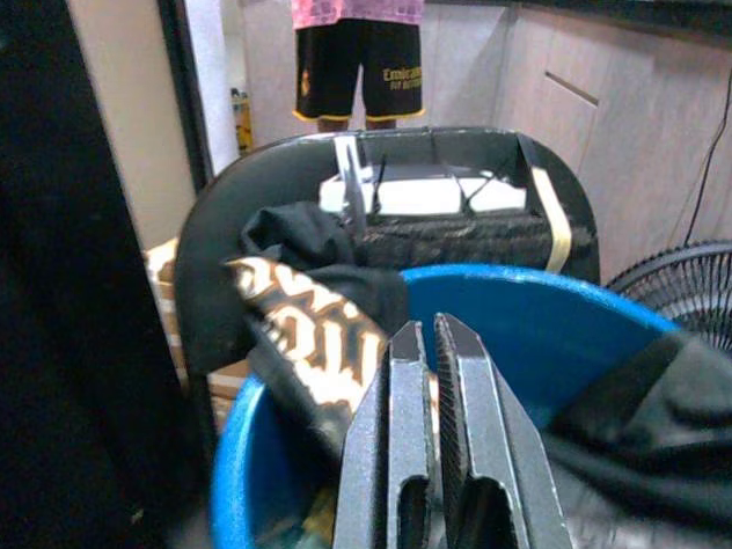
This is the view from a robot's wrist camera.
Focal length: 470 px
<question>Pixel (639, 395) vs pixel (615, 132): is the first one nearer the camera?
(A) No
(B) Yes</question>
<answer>B</answer>
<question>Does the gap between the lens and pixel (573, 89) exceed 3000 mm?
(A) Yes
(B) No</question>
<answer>B</answer>
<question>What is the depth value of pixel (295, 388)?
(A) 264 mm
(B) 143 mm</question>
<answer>A</answer>
